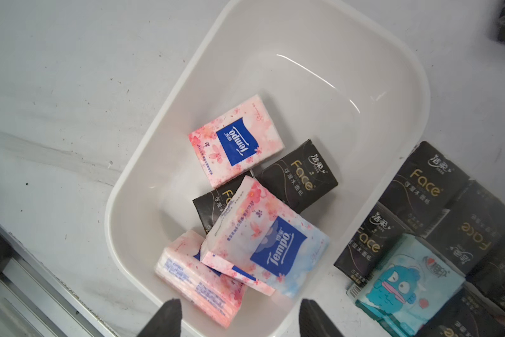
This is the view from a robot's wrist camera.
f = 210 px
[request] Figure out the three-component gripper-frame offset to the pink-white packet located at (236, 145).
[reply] left 0.006m, then up 0.036m, then forward 0.126m
